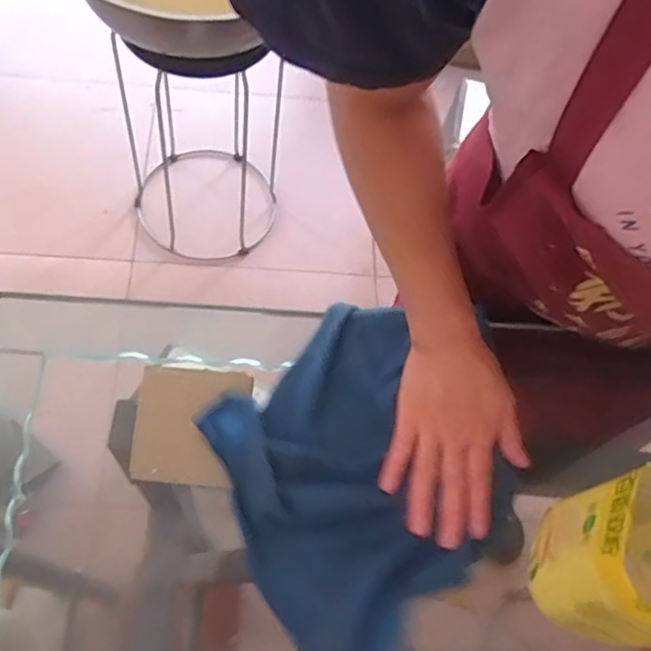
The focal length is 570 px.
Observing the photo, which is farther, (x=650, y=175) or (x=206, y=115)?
(x=206, y=115)

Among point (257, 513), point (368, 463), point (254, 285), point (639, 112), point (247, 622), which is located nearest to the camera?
point (639, 112)

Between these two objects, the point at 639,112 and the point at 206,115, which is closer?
the point at 639,112

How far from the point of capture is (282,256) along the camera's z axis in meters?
1.42

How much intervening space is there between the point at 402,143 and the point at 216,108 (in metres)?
1.20

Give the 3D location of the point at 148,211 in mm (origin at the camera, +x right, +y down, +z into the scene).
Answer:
(-431, -271, 1394)

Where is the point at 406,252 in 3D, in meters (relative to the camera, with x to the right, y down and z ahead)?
(0.060, -0.054, 0.456)

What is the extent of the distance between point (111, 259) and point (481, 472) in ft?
3.63

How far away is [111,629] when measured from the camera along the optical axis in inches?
34.80

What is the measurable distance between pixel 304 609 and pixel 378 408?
0.573ft

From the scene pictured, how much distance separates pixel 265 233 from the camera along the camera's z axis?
1.43 metres

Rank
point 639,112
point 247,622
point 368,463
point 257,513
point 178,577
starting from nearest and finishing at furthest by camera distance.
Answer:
point 639,112 → point 257,513 → point 368,463 → point 178,577 → point 247,622

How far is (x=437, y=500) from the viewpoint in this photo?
0.45 metres

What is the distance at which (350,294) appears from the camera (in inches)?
56.06

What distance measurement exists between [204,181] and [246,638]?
1.05 metres

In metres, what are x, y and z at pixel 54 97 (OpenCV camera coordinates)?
(-0.716, -0.593, 1.527)

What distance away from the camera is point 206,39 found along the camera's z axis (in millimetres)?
958

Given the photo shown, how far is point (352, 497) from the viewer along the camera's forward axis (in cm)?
43.5

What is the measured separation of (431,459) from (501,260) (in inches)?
7.16

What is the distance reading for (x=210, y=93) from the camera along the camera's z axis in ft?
4.82

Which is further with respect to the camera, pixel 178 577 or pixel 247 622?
pixel 247 622

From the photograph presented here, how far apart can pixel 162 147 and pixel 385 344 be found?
1.20 metres

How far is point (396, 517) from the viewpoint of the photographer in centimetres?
43.5
